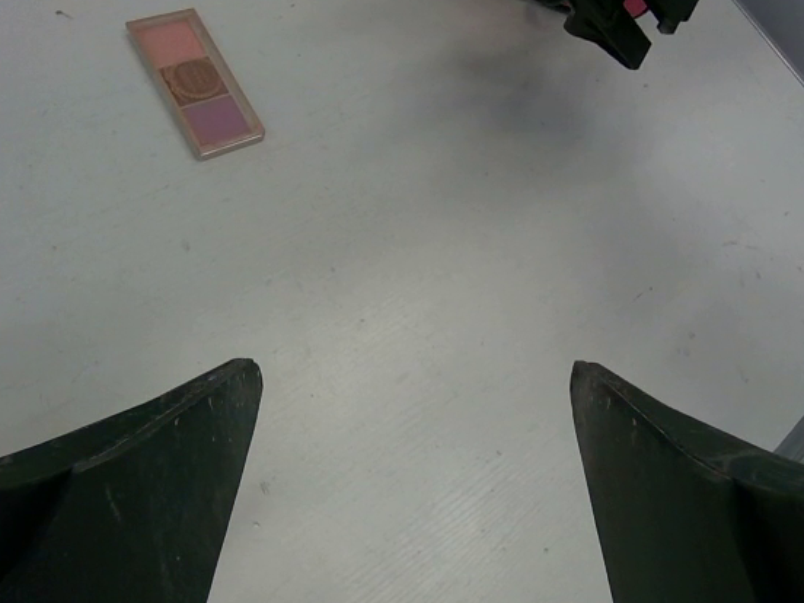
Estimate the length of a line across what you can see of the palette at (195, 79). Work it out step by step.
Actual size ≈ 4.7 cm
Edge pixels: (164, 97), (224, 64)
Size in the image = sqrt((224 - 164)^2 + (97 - 64)^2) = 68 px
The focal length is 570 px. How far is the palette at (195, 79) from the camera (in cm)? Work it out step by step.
Depth = focal length * actual size / size in the image = 570 * 4.7 / 68 = 39.4 cm
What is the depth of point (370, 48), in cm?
43.3
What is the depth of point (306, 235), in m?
0.37
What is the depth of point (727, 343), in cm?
45.0
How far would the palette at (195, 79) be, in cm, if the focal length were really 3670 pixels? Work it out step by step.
Depth = focal length * actual size / size in the image = 3670 * 4.7 / 68 = 253.7 cm
